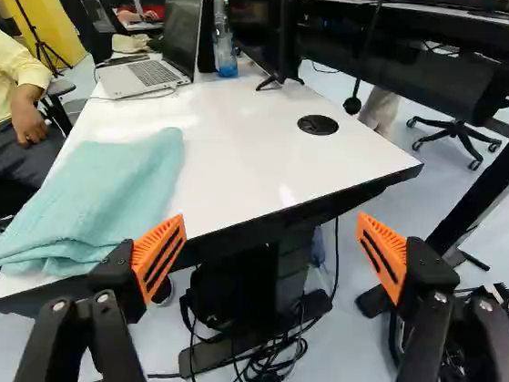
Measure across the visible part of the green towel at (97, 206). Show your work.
Physical span ≈ 26.1 cm
Edge pixels: (43, 269), (167, 128)
Span in pixels = √((167 - 43)² + (269 - 128)²) = 188 px
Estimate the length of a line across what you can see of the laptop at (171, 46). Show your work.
Physical span ≈ 30.9 cm
Edge pixels: (126, 97), (201, 14)
Span in pixels = √((201 - 126)² + (97 - 14)²) = 112 px
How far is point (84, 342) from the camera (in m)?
0.106
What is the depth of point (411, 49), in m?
0.478
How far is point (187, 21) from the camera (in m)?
0.658
